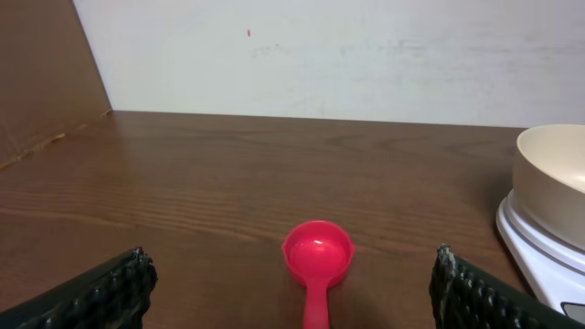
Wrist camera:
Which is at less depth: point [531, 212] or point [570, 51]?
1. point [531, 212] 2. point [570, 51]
1.
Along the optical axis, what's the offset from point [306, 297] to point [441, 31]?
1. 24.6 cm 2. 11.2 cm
1.
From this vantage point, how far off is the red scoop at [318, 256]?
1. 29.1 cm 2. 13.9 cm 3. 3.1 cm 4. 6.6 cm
1.
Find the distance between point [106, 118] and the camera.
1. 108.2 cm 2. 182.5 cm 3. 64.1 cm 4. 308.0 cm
3.
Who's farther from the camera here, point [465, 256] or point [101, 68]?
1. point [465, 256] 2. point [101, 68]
2.
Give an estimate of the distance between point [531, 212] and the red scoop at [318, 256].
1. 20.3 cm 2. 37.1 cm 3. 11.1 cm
1.
